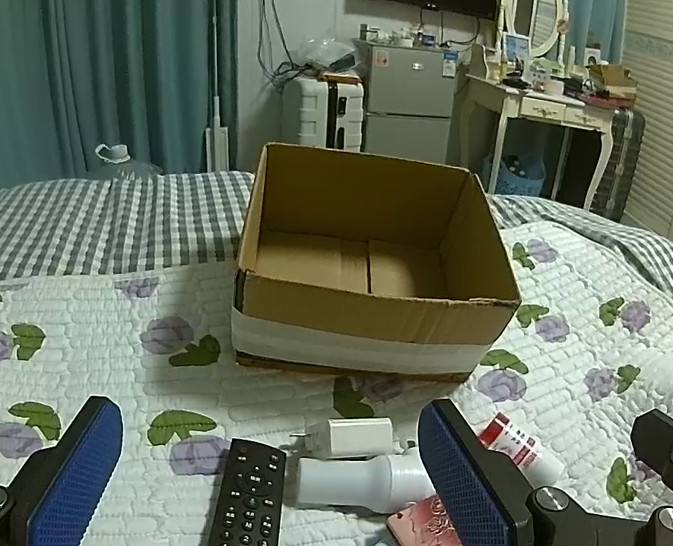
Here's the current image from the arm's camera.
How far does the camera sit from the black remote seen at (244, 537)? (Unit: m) Somewhere near 0.236 m.
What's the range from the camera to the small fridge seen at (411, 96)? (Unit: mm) Depth: 1868 mm.
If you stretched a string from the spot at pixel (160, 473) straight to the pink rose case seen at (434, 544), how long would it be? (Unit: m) About 0.188 m.
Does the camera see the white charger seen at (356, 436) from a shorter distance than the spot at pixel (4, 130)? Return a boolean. True
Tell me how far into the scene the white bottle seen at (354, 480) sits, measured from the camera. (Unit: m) I'd say 0.290 m.
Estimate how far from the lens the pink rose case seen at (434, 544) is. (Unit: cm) Approximately 25.3 cm.
